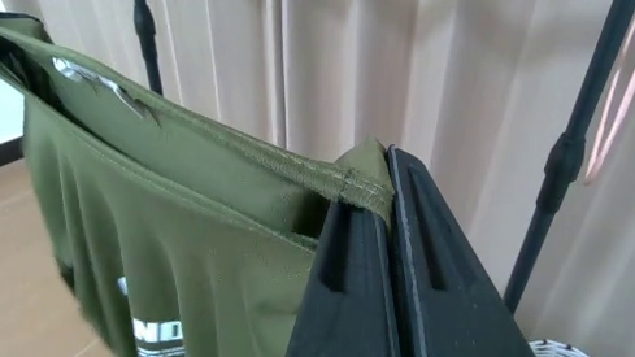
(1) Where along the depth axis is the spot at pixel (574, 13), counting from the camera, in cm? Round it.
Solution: 58 centimeters
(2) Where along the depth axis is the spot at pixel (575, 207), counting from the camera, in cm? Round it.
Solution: 73 centimeters
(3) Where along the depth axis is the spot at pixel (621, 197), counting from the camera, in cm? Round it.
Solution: 69 centimeters
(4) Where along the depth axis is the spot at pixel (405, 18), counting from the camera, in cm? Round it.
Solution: 71 centimeters
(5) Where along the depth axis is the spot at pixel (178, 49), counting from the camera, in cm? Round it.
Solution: 105 centimeters
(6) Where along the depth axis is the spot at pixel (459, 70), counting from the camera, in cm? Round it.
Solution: 72 centimeters
